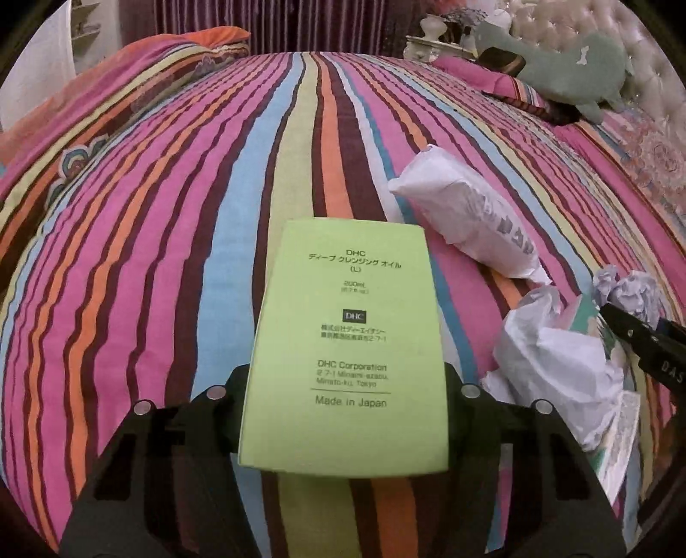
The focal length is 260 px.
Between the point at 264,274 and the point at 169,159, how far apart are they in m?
0.193

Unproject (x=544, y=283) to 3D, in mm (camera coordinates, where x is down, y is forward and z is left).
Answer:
(3, 140, -137)

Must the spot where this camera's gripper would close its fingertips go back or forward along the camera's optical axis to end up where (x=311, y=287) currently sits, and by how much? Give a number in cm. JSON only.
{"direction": "back", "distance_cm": 3.8}

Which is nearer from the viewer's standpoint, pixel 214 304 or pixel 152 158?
pixel 214 304

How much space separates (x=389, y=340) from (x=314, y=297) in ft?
0.096

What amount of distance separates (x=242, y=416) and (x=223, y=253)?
0.103 m

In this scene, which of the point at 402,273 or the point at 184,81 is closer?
the point at 402,273

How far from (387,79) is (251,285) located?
0.596 meters

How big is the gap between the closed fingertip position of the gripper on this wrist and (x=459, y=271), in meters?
0.083

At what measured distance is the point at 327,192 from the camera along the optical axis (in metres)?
0.181

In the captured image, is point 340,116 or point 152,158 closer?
point 152,158

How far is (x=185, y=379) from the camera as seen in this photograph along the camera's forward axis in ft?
0.331

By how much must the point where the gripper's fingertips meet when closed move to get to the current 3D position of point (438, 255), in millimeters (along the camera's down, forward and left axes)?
(-49, 24, -60)

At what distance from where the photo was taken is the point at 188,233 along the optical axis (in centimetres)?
15.2

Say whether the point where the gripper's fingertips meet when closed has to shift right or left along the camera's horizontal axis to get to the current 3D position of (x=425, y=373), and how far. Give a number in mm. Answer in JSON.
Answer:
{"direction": "right", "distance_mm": 27}

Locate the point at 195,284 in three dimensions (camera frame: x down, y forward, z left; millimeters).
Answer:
(4, 130, 81)

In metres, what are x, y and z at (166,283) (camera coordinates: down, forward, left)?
(0.003, 0.129, 0.102)

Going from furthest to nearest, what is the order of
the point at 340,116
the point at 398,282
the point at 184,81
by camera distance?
1. the point at 184,81
2. the point at 340,116
3. the point at 398,282

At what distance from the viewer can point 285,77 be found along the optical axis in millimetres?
422

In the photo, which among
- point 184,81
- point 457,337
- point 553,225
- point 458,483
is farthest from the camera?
point 184,81

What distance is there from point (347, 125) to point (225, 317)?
0.238 metres

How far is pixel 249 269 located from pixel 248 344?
0.044m

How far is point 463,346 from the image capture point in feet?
0.396

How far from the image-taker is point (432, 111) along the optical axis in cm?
33.3

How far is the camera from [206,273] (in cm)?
13.5

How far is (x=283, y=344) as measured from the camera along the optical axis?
8.0 centimetres

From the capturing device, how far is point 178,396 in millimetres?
96
